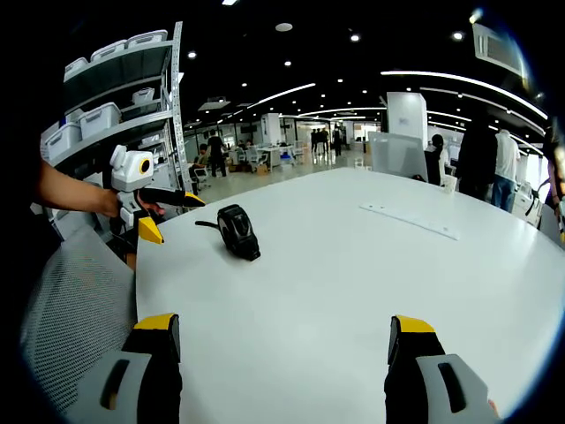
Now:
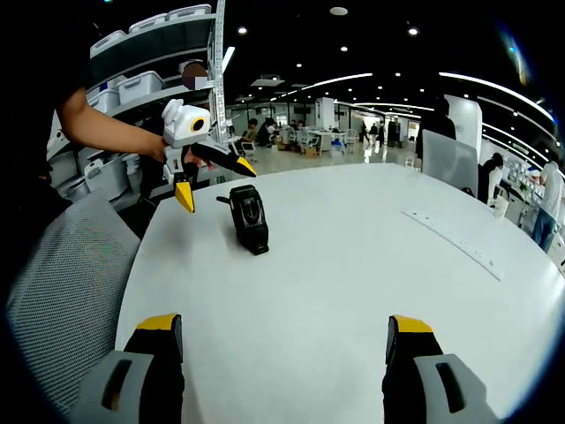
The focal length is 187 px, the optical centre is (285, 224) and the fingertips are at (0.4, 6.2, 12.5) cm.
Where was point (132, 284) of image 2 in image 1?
[140, 309]
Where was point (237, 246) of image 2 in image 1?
[230, 257]
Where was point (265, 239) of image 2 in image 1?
[256, 246]
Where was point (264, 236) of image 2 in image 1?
[254, 244]
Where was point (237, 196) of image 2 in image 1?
[227, 215]
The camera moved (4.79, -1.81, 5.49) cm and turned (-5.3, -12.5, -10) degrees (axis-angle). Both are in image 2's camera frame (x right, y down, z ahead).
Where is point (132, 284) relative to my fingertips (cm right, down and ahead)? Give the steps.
Same point in image 1: (140, 309)
Lens distortion: too large to triangulate
Depth by eye: about 21.5 cm
Right of the camera: about -24.6 cm
Down from the camera: about 9.7 cm
Offset = (right, down, depth) - fingertips = (-24.6, 9.7, 21.5) - (0.4, 6.2, 12.5) = (-25.0, 3.5, 9.0) cm
Is that point where the fingertips would close? no
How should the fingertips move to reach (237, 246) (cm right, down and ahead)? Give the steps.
Same point in image 1: (230, 257)
Lens distortion: small
Corrected for the turn = (230, 257) rotated by (5.3, 12.5, 10) degrees = (269, 232)
Parallax in x = 269 - 237 = 32 px
Pixels from centre = 269 - 285 = -16 px
Depth = (focal length * move right - pixels from centre * move ahead) / parallax = (187 * 4.79 - (-16) * 5.49) / 32 = (895.73 - (-87.84)) / 32 = 983.57 / 32 = 30.7 cm
Right of the camera: about -8.2 cm
Down from the camera: about 3.6 cm
Offset = (right, down, depth) - fingertips = (-8.2, 3.6, 30.7) - (0.4, 6.2, 12.5) = (-8.6, -2.6, 18.2) cm
Is that point where the fingertips would close? no
